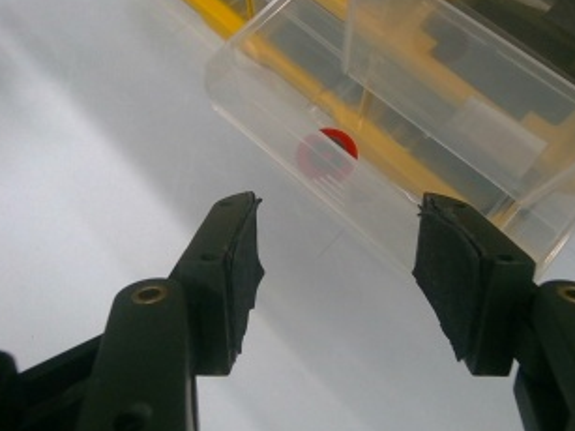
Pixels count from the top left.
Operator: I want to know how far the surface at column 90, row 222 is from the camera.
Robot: It's about 32.3 cm away.
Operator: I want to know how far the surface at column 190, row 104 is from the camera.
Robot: It's about 35.6 cm away.
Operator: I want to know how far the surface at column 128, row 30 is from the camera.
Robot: It's about 38.3 cm away.
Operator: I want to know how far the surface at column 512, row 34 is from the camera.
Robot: It's about 22.8 cm away.
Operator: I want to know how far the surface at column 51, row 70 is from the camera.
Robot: It's about 37.0 cm away.
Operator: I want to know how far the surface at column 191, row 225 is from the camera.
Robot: It's about 32.0 cm away.
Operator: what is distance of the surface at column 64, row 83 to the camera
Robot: The surface at column 64, row 83 sits about 36.5 cm away.
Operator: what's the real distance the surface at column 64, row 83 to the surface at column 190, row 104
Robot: ~11.4 cm
